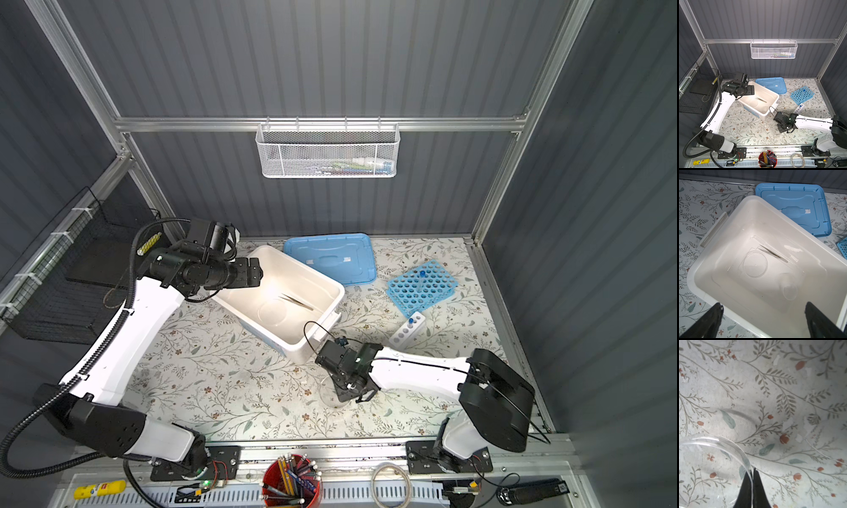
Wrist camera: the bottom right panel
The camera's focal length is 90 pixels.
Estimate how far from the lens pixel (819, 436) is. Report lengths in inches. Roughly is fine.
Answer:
5 in
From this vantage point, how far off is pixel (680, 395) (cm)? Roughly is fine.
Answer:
10 cm
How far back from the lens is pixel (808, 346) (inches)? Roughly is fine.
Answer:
4 in
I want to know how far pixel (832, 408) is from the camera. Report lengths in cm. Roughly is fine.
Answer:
12 cm
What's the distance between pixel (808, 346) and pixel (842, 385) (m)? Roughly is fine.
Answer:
0.06 m
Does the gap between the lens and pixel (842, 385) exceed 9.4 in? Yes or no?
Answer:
no
